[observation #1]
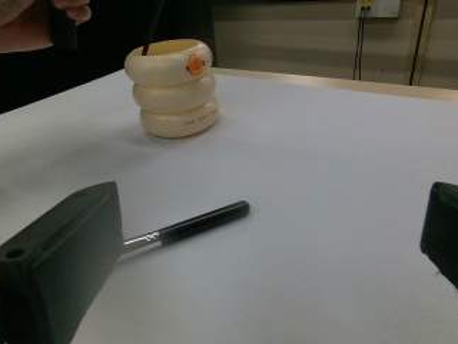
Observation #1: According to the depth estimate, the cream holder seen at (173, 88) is 346mm from the camera.
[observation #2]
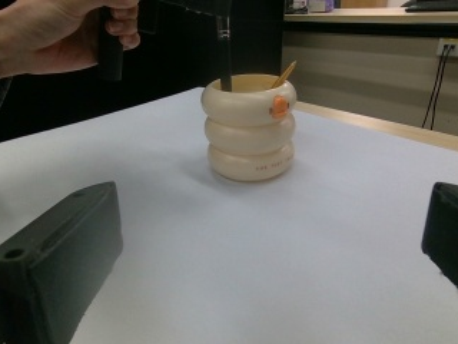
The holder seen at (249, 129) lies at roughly 313mm from the camera.
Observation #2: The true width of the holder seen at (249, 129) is 97mm.
